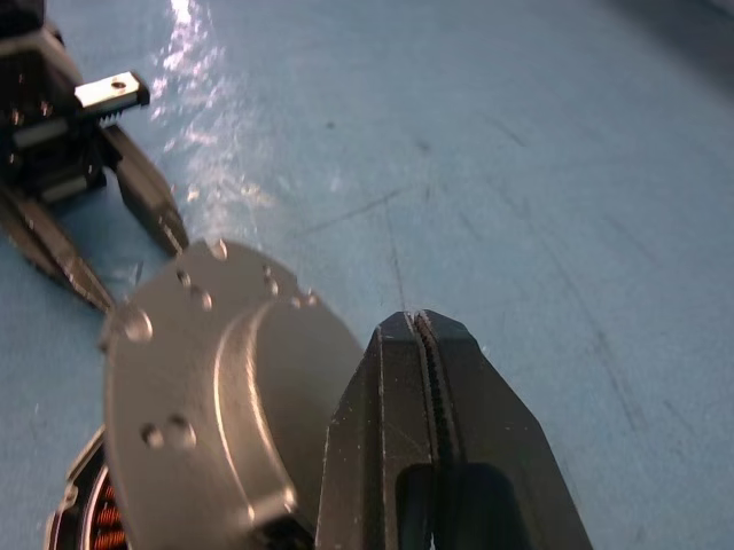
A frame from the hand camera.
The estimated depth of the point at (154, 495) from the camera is 7.2 centimeters.
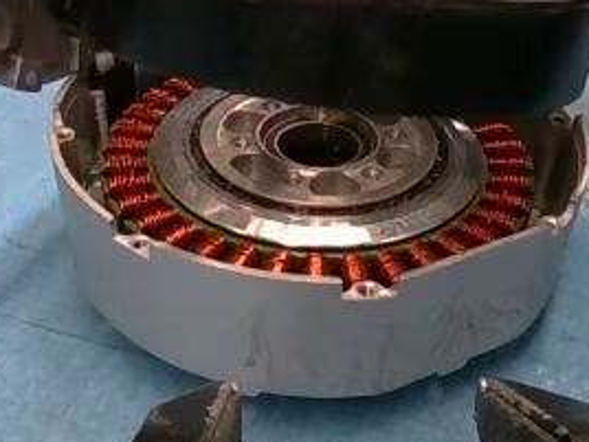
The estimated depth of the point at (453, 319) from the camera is 12.8 centimeters.
